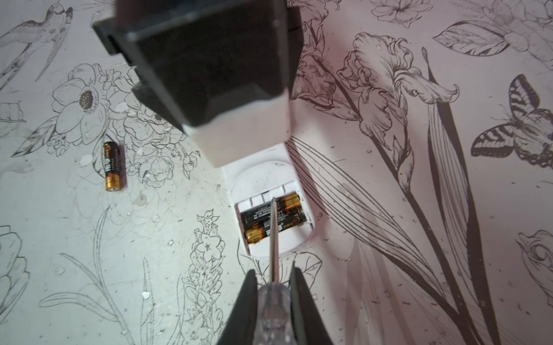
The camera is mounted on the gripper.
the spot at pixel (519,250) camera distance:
15 cm
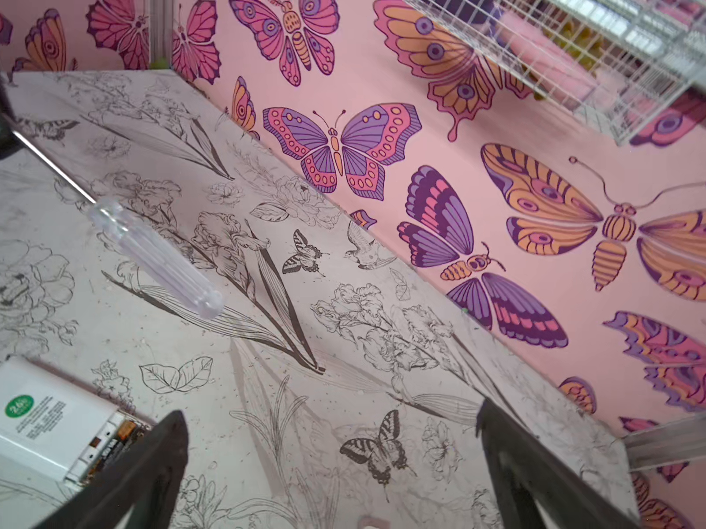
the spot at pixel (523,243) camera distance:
50 cm
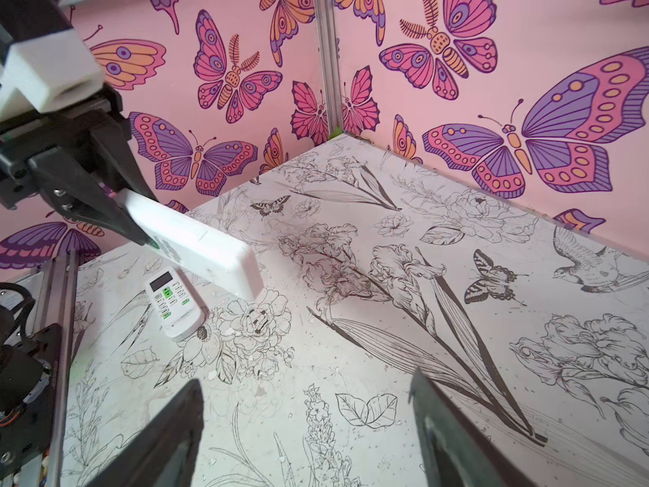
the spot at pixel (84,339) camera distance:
41 cm
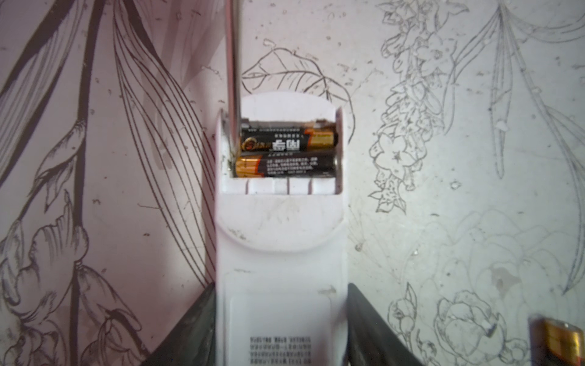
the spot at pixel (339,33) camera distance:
11 cm
